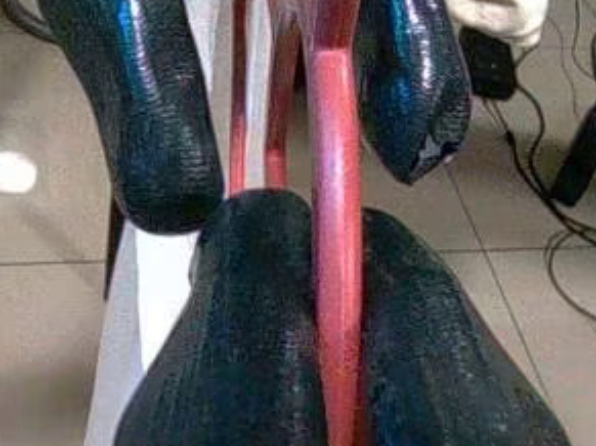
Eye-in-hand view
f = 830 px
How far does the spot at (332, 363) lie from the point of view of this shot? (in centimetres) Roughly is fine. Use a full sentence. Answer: The spot at (332, 363) is at a depth of 7 cm.
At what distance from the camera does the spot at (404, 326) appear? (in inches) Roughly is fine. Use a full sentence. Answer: In camera coordinates, the spot at (404, 326) has a depth of 3 in.
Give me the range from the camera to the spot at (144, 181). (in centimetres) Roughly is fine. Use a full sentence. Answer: The distance between the lens and the spot at (144, 181) is 9 cm.
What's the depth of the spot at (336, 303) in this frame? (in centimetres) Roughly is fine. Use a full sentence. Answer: The spot at (336, 303) lies at roughly 7 cm from the camera.
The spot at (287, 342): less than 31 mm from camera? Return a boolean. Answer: False
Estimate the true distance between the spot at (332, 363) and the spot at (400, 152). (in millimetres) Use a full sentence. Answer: Between the spot at (332, 363) and the spot at (400, 152), the distance is 36 mm.
